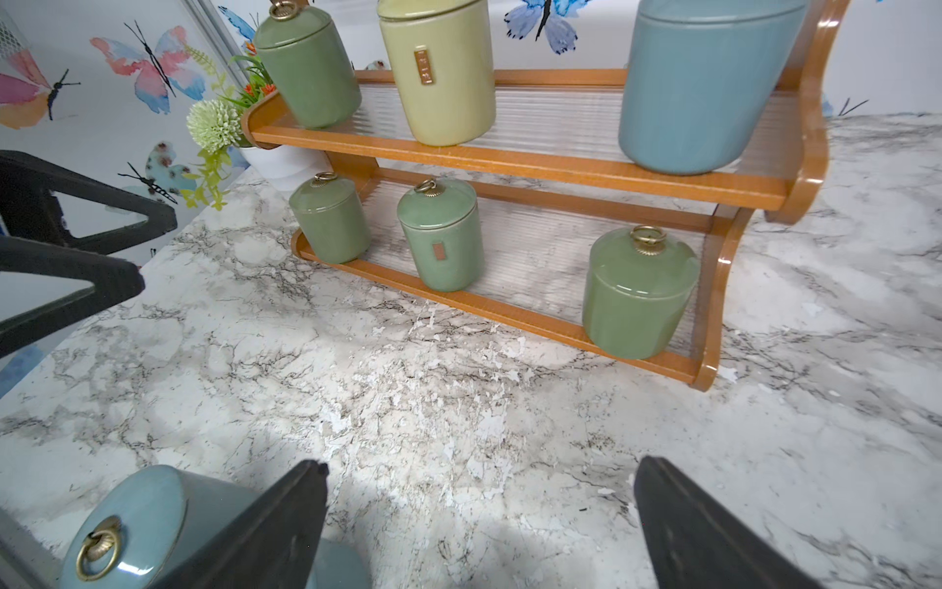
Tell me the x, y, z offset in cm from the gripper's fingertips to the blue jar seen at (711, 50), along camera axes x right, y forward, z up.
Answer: 10.7, 6.1, 15.8
